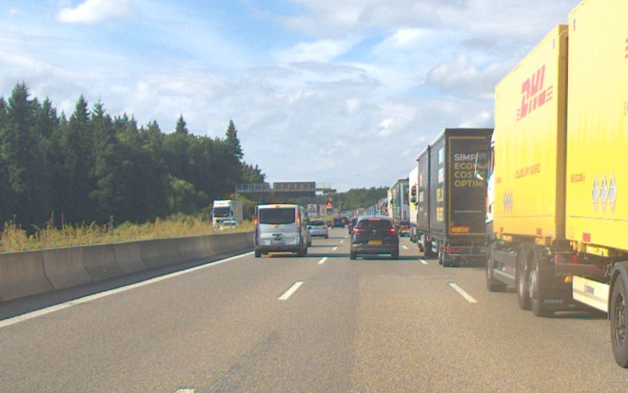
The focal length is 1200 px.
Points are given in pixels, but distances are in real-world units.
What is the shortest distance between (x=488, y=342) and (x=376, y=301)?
7.06m

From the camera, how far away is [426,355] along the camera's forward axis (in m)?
13.3

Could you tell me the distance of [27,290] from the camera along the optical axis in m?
22.9

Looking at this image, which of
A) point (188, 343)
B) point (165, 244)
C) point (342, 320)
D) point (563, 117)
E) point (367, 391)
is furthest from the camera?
point (165, 244)

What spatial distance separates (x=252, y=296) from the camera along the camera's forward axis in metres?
22.9

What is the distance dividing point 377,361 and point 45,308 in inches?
330

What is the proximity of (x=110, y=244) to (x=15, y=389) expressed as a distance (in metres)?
20.6

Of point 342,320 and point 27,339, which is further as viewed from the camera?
point 342,320

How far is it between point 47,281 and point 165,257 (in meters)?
14.0

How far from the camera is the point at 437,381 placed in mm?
11158

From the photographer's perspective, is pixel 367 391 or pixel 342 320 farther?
pixel 342 320

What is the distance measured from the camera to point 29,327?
54.2ft

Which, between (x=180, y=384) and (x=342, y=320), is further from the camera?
(x=342, y=320)

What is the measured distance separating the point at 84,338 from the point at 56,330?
1108mm

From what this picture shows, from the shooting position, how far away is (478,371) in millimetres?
11830

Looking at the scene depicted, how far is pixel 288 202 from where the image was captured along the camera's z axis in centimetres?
4603

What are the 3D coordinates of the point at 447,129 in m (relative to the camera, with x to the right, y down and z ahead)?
(3.93, -1.88, 35.13)

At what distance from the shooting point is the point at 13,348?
1384 centimetres

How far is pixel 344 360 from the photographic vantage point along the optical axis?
12.7m

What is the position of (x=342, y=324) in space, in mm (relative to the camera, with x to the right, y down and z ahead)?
(406, 1719, 16929)

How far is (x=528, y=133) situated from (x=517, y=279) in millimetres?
2814

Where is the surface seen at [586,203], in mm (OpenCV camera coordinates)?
(3310, 81, 14400)

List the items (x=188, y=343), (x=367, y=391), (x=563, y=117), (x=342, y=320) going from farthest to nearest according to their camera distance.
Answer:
(x=342, y=320), (x=563, y=117), (x=188, y=343), (x=367, y=391)
